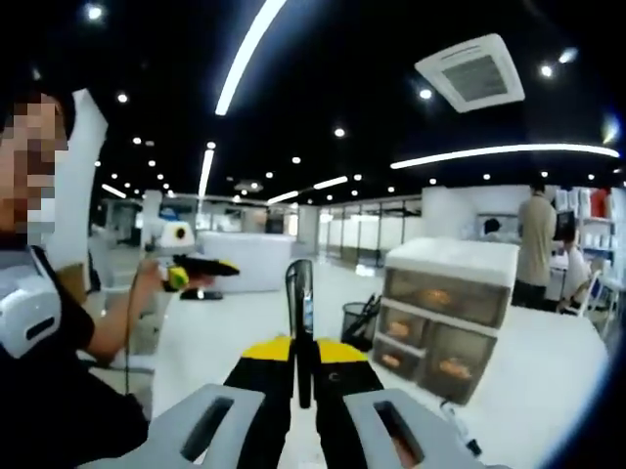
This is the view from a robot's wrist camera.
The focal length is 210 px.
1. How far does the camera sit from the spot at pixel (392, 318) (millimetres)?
approx. 321 mm
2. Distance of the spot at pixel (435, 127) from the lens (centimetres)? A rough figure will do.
approx. 230 cm
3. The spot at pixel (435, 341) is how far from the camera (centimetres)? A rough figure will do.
approx. 24 cm
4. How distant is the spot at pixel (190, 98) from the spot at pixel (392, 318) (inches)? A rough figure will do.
approx. 124 in
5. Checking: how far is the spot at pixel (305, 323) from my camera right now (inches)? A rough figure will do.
approx. 4 in
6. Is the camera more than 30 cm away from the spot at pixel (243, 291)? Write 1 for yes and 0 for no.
1
